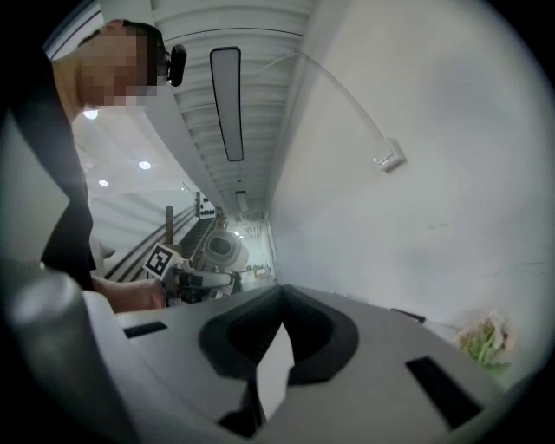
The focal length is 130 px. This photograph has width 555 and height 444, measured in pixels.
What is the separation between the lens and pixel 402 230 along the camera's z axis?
35.5cm

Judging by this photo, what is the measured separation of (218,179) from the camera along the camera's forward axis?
2.395 metres

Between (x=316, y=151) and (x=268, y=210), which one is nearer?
(x=316, y=151)

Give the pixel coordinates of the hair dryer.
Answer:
(223, 249)

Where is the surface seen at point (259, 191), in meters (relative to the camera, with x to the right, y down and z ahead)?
(-0.548, -0.721, 3.274)

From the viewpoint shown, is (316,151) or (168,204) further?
(168,204)

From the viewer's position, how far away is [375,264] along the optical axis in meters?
0.483

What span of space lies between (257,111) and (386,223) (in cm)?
163.0

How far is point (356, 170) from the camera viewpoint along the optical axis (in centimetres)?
52.8

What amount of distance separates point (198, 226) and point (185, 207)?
81.6 cm

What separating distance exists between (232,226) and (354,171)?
500.7 centimetres

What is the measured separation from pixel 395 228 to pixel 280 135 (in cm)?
163.0

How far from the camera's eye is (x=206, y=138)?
4.687ft

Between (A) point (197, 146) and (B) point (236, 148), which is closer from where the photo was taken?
(B) point (236, 148)

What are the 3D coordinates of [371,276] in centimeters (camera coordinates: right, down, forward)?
(41.6, 26.2, 50.7)

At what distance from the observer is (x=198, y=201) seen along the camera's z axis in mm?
5016

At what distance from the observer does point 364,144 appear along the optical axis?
0.450m

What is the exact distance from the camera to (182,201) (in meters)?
3.861
